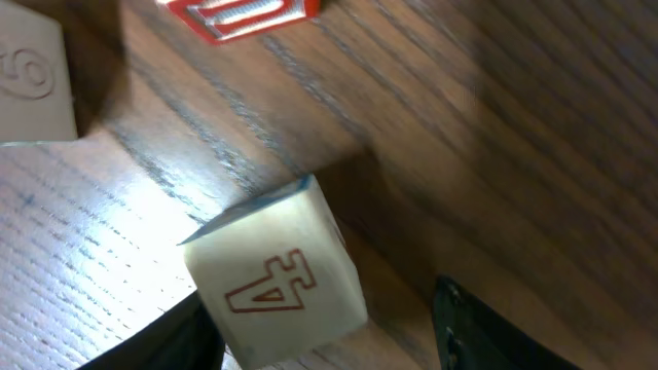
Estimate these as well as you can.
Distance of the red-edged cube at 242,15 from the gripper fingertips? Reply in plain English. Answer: Measured from the fingertips, the red-edged cube at 242,15 is 0.078 metres away.
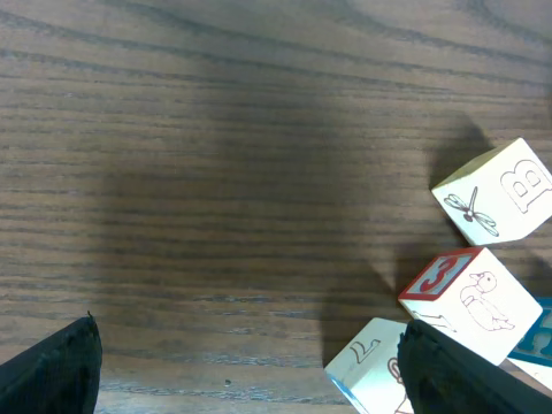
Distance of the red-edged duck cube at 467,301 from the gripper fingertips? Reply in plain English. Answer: Measured from the fingertips, the red-edged duck cube at 467,301 is 0.087 metres away.
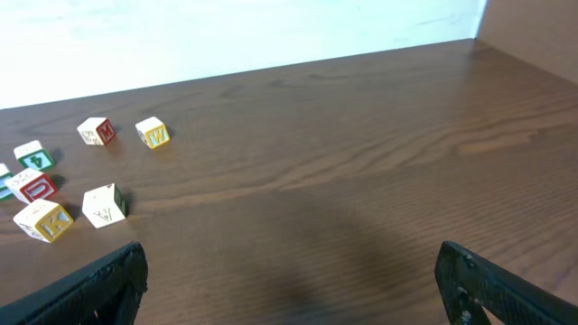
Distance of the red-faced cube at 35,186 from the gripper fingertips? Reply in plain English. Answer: Measured from the fingertips, the red-faced cube at 35,186 is 0.379 metres away.
